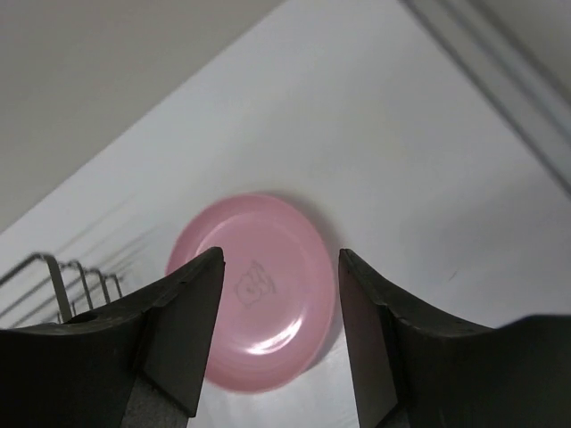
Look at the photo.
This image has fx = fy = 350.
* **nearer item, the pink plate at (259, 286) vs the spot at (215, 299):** spot at (215, 299)
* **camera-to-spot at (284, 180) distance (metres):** 0.388
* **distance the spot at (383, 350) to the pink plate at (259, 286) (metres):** 0.309
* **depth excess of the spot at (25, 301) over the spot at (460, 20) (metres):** 0.157
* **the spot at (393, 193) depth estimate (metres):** 0.342
